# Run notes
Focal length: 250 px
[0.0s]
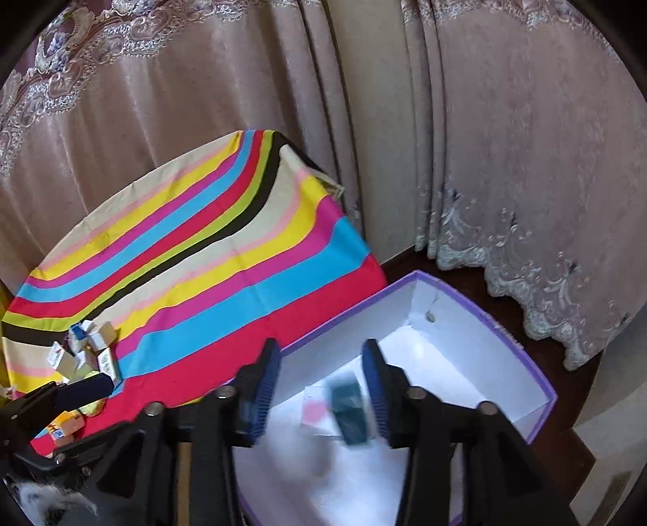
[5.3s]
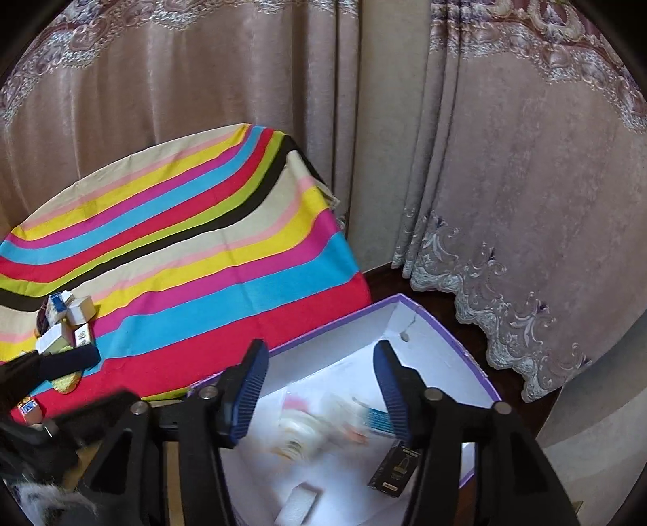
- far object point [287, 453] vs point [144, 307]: point [144, 307]
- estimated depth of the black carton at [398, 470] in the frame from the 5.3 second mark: 9.0 in
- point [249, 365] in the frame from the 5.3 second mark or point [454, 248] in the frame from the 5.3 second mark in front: point [249, 365] in the frame from the 5.3 second mark
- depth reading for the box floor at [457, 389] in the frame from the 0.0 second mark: 11.2 in
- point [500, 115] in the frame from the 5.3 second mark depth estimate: 19.1 in
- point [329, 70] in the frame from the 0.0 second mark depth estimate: 17.7 in
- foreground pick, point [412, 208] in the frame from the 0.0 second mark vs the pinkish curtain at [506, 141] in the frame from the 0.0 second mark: the pinkish curtain at [506, 141] in the frame from the 0.0 second mark
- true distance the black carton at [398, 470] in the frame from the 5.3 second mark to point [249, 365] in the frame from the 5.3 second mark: 10.6 in
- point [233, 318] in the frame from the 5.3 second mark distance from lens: 12.2 in
